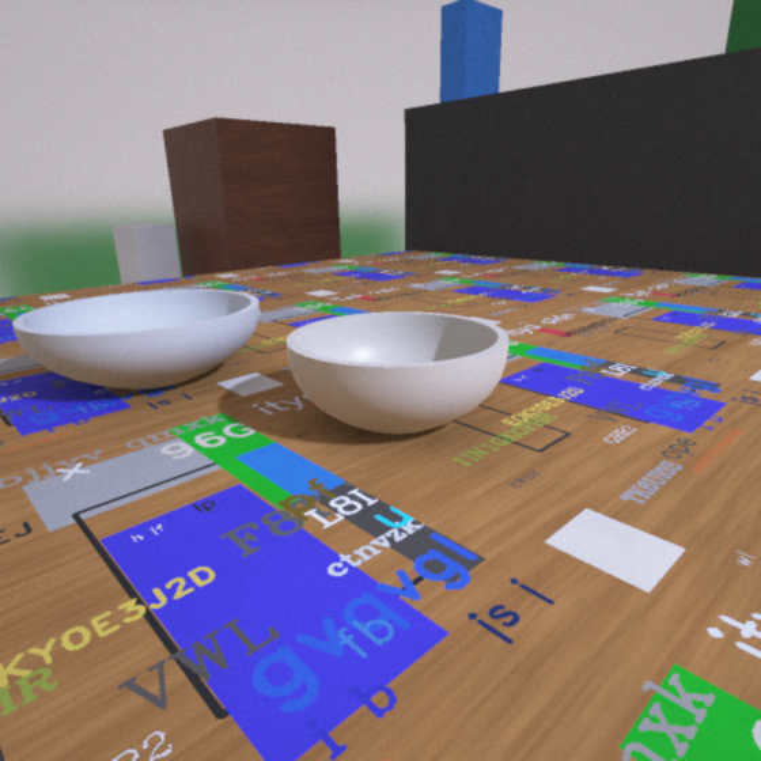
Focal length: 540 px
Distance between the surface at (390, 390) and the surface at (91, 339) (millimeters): 158
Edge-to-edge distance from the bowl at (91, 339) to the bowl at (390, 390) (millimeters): 47
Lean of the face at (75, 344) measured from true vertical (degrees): 5
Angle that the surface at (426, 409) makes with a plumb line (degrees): 27
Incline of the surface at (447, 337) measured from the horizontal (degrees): 80
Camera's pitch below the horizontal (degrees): 19
